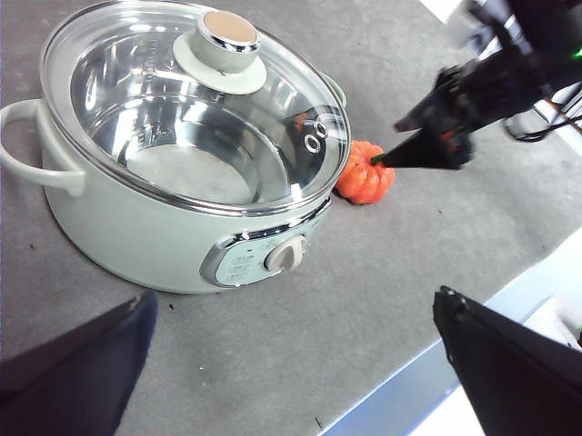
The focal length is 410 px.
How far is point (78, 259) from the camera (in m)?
0.357
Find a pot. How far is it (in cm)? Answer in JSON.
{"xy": [174, 154], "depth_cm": 44.8}
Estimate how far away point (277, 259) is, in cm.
33.8
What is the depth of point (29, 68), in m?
0.458
